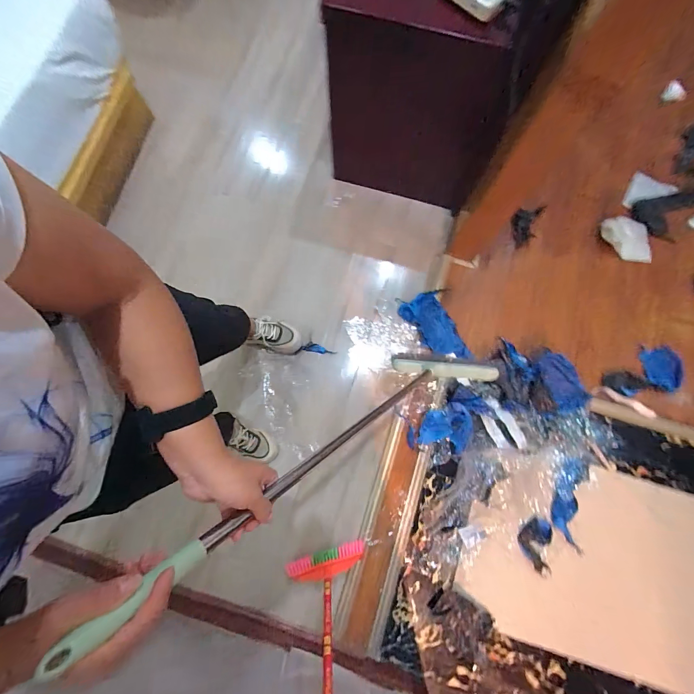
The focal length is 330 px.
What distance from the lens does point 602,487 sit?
3.765ft

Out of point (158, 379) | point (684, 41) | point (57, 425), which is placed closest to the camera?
point (57, 425)

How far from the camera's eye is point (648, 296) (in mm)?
1283

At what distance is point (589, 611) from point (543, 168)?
148.1 centimetres

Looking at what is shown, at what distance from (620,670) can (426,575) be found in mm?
627

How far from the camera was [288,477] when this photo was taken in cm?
43.2

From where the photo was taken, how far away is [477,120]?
1.161 meters

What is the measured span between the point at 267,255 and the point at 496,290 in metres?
0.881

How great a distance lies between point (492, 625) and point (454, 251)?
124.2cm

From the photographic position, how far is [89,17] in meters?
0.950

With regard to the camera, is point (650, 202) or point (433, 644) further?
point (650, 202)

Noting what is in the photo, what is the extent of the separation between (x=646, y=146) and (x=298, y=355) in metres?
1.542

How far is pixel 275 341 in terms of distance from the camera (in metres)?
1.097

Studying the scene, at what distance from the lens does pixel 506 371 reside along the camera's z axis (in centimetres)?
115.5

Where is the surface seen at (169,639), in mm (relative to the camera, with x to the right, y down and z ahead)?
(-465, 766, 877)

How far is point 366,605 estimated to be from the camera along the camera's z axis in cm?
105.5

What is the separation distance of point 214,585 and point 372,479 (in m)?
0.584

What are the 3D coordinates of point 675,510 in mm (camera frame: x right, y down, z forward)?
(1067, 532, 1089)

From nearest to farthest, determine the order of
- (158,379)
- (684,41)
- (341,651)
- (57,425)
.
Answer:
(57,425) < (158,379) < (341,651) < (684,41)

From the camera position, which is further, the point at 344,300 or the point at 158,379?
the point at 344,300

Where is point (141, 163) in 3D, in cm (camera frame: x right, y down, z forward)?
(-76.2, -68.1, 124.0)

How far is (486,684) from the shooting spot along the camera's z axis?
1.016 metres

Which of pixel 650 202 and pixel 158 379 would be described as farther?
pixel 650 202
